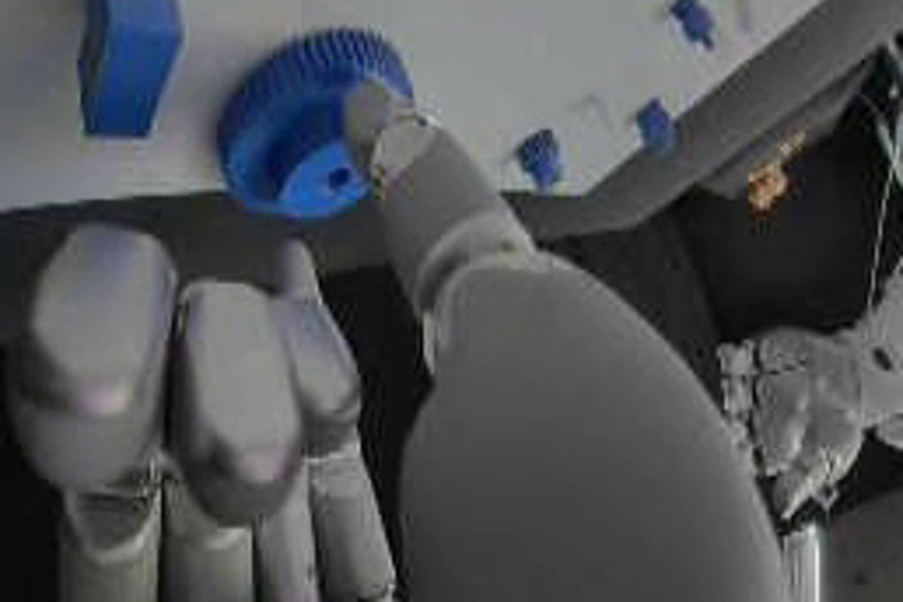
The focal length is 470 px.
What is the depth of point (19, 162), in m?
0.093
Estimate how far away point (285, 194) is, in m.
0.126
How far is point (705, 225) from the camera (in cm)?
237.1
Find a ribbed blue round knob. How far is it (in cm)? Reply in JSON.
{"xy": [281, 138], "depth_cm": 12.0}
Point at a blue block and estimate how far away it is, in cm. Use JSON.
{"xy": [134, 33], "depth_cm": 5.9}
